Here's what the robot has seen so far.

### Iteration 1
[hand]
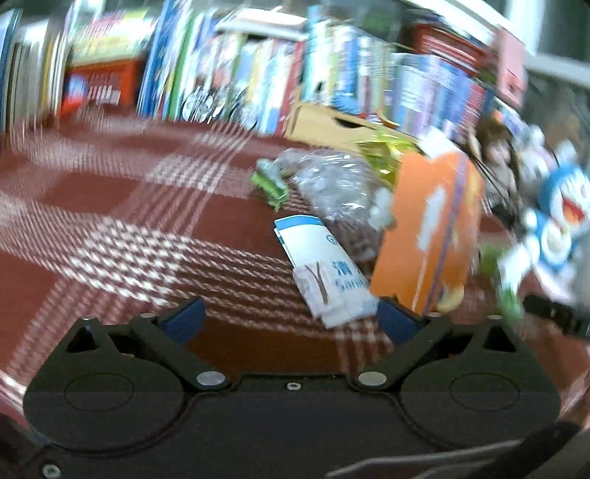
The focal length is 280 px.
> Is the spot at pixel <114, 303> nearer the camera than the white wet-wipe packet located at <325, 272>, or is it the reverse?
the spot at pixel <114, 303>

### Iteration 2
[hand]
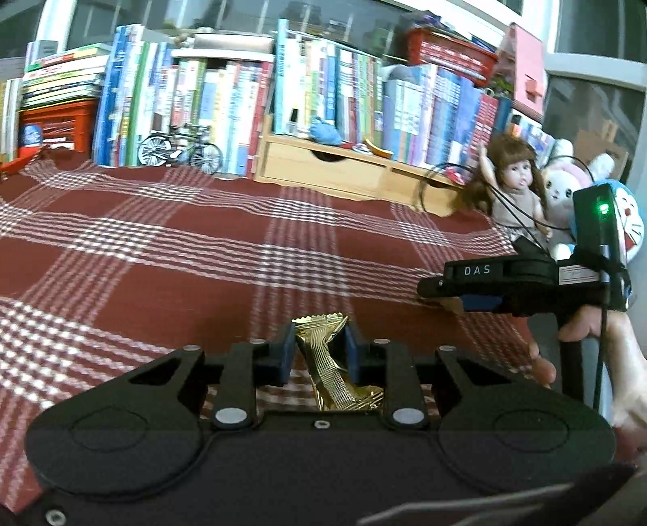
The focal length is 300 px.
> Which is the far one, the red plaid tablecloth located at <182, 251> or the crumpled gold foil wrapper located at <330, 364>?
the red plaid tablecloth
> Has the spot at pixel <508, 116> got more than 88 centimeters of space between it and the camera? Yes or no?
no
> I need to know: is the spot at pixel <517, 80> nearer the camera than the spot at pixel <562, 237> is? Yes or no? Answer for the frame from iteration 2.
no
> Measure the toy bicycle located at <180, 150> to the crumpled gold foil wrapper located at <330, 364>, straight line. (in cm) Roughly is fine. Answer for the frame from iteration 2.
54 centimeters
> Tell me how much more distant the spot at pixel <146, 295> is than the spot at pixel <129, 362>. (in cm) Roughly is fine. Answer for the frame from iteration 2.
5 centimeters
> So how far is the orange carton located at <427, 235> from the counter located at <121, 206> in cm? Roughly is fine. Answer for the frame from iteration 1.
27 centimeters
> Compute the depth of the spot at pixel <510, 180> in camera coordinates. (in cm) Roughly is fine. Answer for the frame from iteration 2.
49 centimeters
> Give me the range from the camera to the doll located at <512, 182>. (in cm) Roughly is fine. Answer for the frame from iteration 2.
49 centimeters
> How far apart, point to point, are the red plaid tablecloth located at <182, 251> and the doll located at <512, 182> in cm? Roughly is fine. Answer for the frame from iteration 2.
57 centimeters
